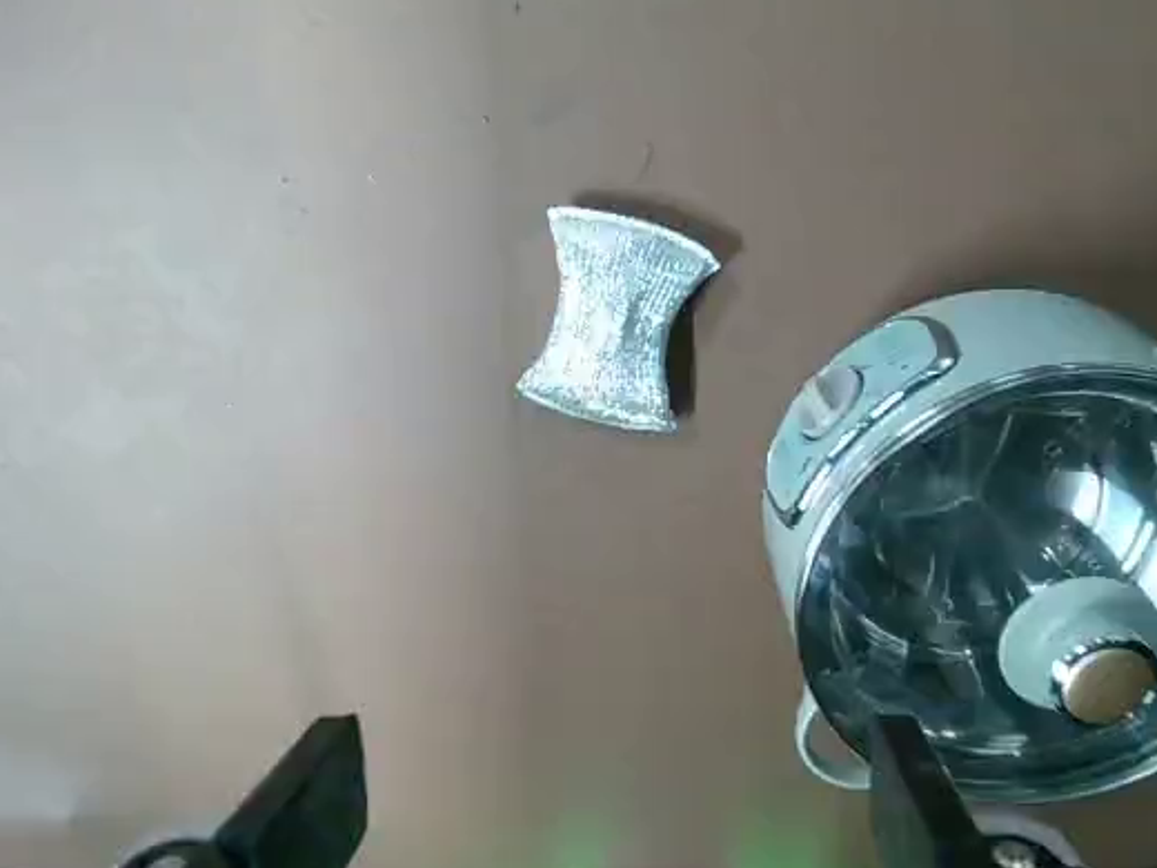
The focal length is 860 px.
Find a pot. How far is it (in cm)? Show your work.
Position in the image: (1042, 535)
Opposite edges: (1031, 800), (1050, 295)
Size in the image = sqrt((1050 - 1031)**2 + (800 - 295)**2) = 505 px
True size ~ 26.3 cm
Distance from the camera = focal length * true size / size in the image = 860 * 26.3 / 505 = 44.8 cm
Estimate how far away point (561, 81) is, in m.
0.44
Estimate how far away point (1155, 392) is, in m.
0.38
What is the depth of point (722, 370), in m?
0.50
